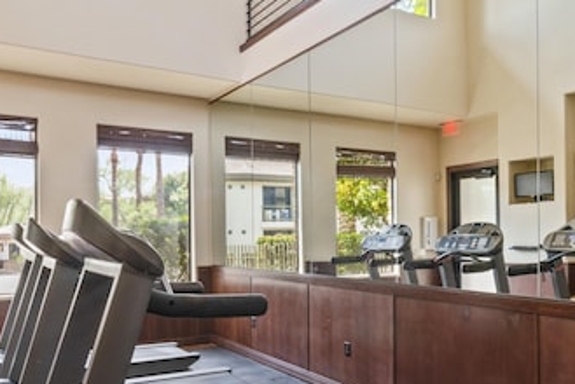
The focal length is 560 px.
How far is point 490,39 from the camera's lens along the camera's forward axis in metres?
3.62

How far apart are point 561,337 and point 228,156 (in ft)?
15.0

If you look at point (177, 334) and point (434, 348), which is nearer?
point (434, 348)

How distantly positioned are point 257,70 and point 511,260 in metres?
3.71

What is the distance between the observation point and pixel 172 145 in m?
6.86

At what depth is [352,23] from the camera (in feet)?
15.6

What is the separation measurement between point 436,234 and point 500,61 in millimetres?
1169

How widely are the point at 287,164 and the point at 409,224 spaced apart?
6.45 ft

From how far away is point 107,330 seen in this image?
70.9 inches

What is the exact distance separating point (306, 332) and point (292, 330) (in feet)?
0.81

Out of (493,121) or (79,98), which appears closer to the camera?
(493,121)

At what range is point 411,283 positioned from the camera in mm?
3985

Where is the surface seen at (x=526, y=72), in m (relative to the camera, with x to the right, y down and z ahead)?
(1.38, -0.67, 3.36)

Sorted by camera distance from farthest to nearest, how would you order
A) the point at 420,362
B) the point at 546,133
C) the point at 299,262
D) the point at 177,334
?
1. the point at 177,334
2. the point at 299,262
3. the point at 420,362
4. the point at 546,133

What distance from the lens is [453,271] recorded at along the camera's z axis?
12.1 feet

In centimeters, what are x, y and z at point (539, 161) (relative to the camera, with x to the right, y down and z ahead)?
(141, -16, 321)

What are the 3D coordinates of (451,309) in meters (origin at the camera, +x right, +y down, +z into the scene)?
(1.07, 0.77, 3.57)

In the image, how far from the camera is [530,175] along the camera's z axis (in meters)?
3.25

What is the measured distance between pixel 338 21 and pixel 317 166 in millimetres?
1270

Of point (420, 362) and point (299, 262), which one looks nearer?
point (420, 362)

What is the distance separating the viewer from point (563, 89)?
3.13 meters

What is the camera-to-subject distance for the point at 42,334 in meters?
2.79

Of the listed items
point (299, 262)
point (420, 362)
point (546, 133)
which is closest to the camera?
point (546, 133)
